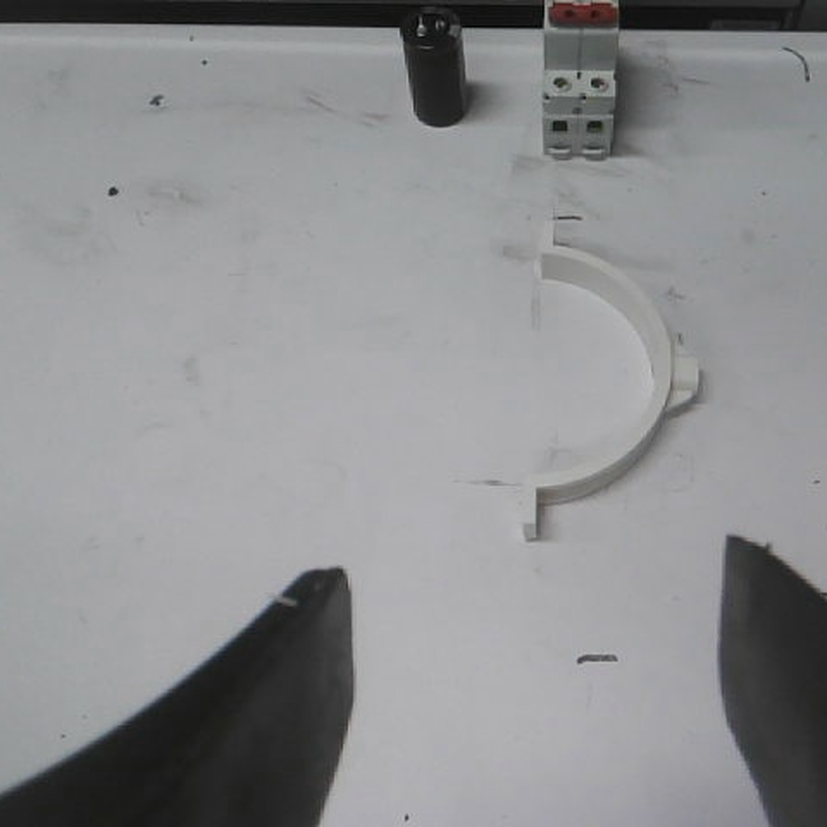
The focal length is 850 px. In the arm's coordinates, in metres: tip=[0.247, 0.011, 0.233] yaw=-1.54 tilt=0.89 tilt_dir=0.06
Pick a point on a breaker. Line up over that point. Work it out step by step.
Breaker: at (578, 30)
Spot straight below the gripper: (566, 794)
Gap right in the image ≈ 0.016 m
Gap up in the image ≈ 0.313 m
Image right, in the arm's axes = (cos(yaw), sin(yaw)) = (cos(-1.54), sin(-1.54)) = (0.031, -1.000)
Image up, in the arm's axes = (-sin(yaw), cos(yaw)) = (1.000, 0.031)
Move = gap right · image right + gap up · image up = 0.016 · (0.031, -1.000) + 0.313 · (1.000, 0.031) = (0.313, -0.006) m
New position = tip + move = (0.247, 0.011) + (0.313, -0.006) = (0.560, 0.005) m
Distance to move = √(0.313² + (-0.006)²) = 0.313 m
Lined up before moving (within 0.02 m)? 0.313 ≥ 0.02, so no
